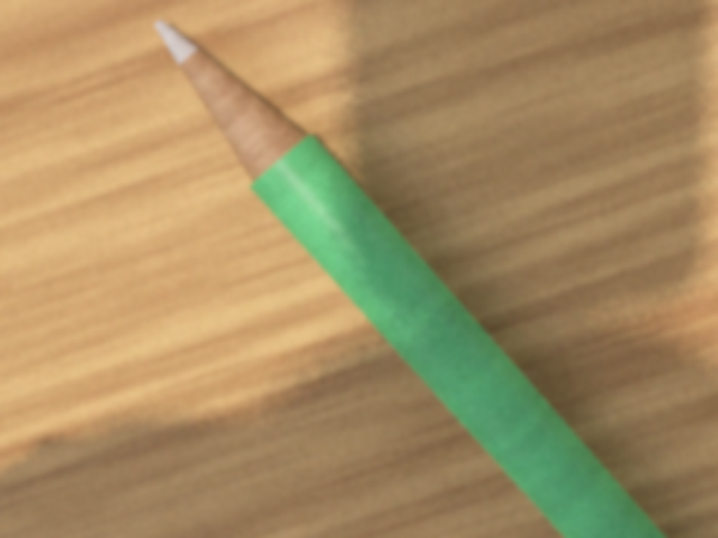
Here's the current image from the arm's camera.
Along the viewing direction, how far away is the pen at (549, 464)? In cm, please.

13.8 centimeters

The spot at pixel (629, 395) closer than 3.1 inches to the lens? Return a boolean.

False

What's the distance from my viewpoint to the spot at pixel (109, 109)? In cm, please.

14.5 centimeters

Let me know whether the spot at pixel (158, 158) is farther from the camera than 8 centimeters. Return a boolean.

True

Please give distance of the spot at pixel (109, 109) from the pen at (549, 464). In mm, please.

59 millimeters

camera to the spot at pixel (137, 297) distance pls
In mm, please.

150 millimeters

